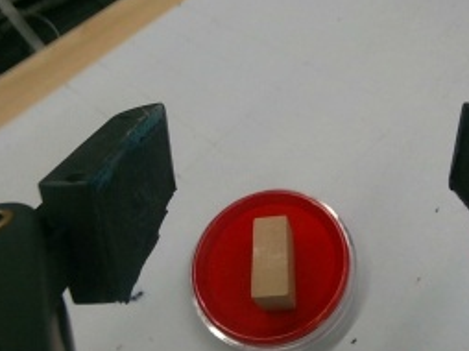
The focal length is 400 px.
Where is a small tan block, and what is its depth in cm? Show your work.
Pixel: (274, 261)
Endpoints: (252, 262), (294, 262)
Apparent span = 294 - 252 = 42 px
Real span ~ 1.8 cm
Depth = focal length * real span / apparent span = 400 * 1.8 / 42 = 17.1 cm
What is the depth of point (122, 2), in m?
0.410
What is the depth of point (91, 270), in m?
0.075
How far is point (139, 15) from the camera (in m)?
0.377
